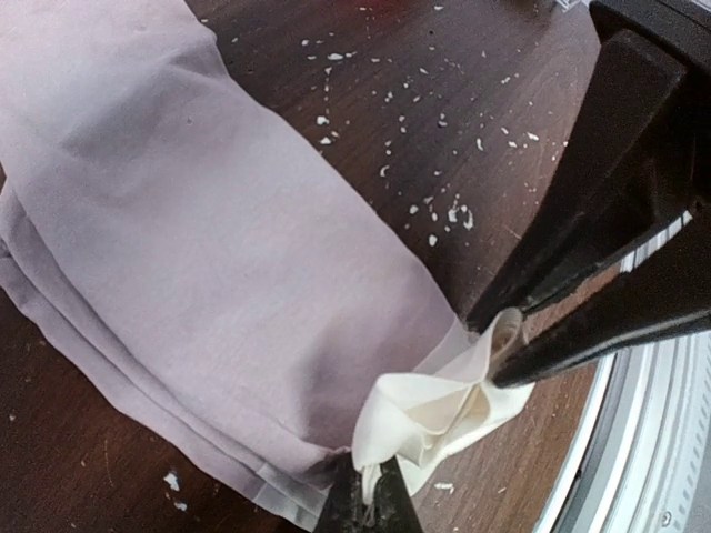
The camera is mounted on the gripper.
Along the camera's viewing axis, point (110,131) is 0.09 meters out.
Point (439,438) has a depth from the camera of 0.08 meters.
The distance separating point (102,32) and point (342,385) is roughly 0.16 meters.
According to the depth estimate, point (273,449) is 0.09 meters from the camera.
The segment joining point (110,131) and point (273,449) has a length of 0.10 meters.
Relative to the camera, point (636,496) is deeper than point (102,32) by 0.04 meters.
